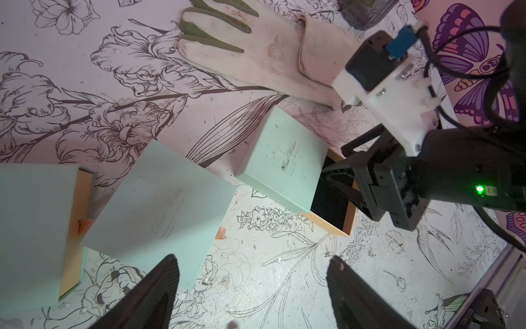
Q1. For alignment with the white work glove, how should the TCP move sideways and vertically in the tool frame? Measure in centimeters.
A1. right: 0.4 cm; up: 9.4 cm

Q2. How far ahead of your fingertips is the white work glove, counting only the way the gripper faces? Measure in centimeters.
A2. 23.7 cm

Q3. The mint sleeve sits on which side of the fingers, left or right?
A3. right

